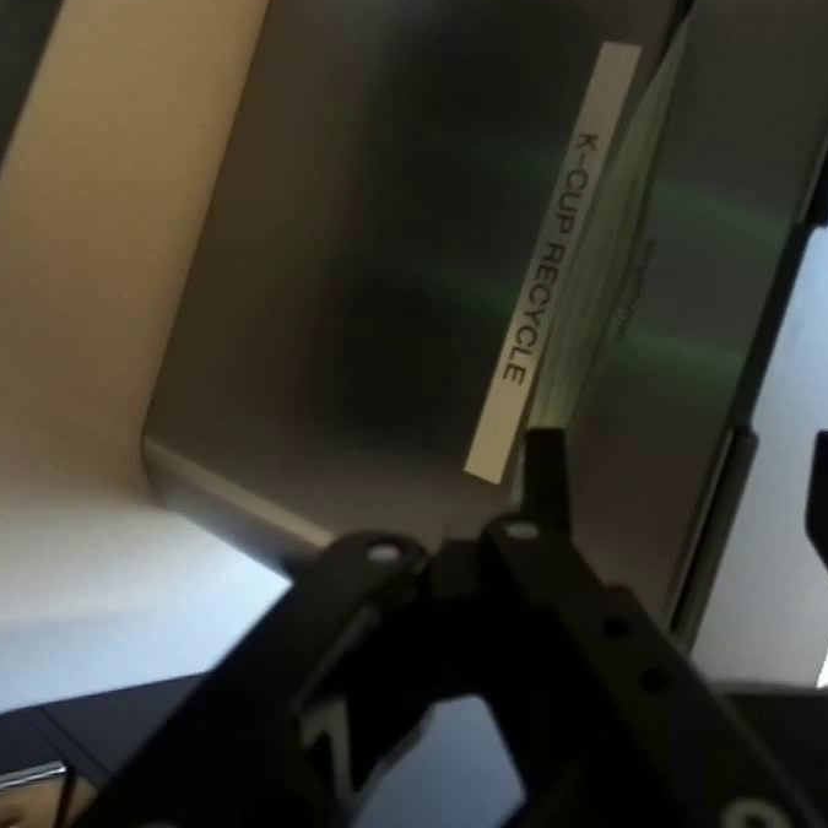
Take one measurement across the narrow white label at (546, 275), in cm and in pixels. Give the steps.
Physical size ≈ 12.6 cm
Edge pixels: (481, 477), (621, 43)
Size in pixels = √((621 − 481)² + (477 − 43)²) = 456 px
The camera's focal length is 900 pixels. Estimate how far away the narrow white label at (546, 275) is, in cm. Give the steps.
Depth = focal length × physical size ÷ size in pixels = 900 × 12.6 ÷ 456 = 24.9 cm
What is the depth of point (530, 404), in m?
0.245
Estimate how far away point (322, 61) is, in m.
0.311
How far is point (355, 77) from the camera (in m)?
0.302
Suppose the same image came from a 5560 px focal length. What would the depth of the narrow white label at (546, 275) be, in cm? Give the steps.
Depth = focal length × physical size ÷ size in pixels = 5560 × 12.6 ÷ 456 = 153.6 cm
